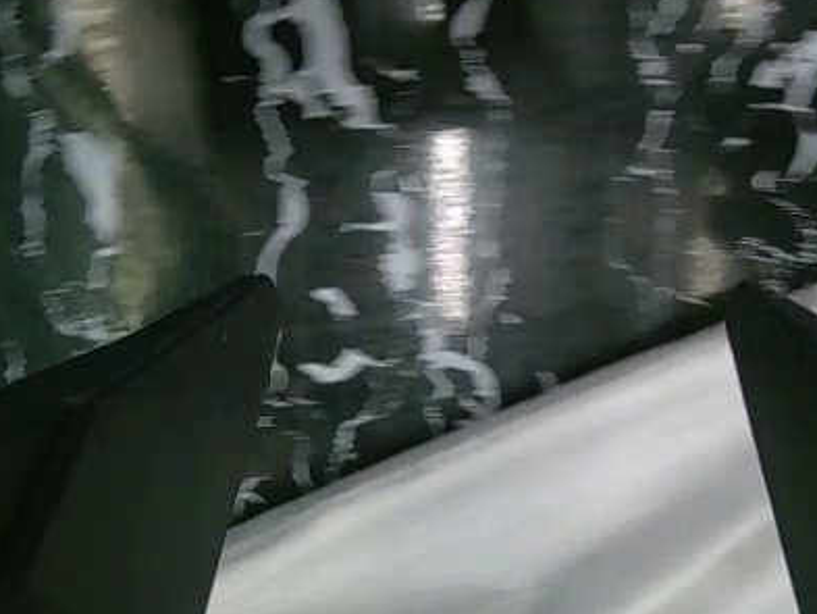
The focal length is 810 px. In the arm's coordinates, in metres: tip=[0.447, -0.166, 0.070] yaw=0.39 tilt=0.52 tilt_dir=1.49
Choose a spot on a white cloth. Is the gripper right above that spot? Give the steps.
White cloth: at (581, 542)
Spot straight below the gripper: (444, 175)
Error right in the image ≈ 0.042 m
Error up in the image ≈ -0.132 m
Image right, in the arm's axes = (cos(yaw), sin(yaw)) = (cos(0.39), sin(0.39)) = (0.925, 0.380)
Image up, in the arm's axes = (-sin(yaw), cos(yaw)) = (-0.380, 0.925)
Move = error right * image right + error up * image up = 0.042 * (0.925, 0.380) + (-0.132) * (-0.380, 0.925) = (0.089, -0.106) m
Goal = tip + move = (0.447, -0.166) + (0.089, -0.106) = (0.536, -0.272) m
Length of the move = sqrt(0.089^2 + (-0.106)^2) = 0.138 m
Lined up (within 0.02 m)? 0.138 >= 0.02, so no
